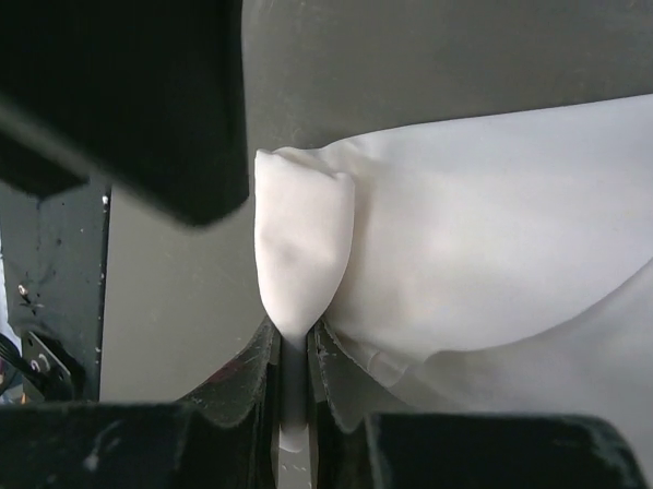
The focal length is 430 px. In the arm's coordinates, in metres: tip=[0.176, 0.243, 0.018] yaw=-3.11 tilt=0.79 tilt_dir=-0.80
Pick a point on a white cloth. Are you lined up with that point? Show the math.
White cloth: at (444, 240)
Spot straight below the gripper: (312, 315)
Error right in the image ≈ 0.046 m
Error up in the image ≈ 0.037 m
Image right, in the arm's axes = (cos(yaw), sin(yaw)) = (cos(-3.11), sin(-3.11)) = (-1.000, -0.032)
Image up, in the arm's axes = (-sin(yaw), cos(yaw)) = (0.032, -1.000)
Move = error right · image right + error up · image up = 0.046 · (-1.000, -0.032) + 0.037 · (0.032, -1.000) = (-0.045, -0.038) m
Target = tip + move = (0.176, 0.243) + (-0.045, -0.038) = (0.131, 0.205) m
Length of the move = √((-0.045)² + (-0.038)²) = 0.059 m
Lined up (within 0.02 m)? 0.059 ≥ 0.02, so no
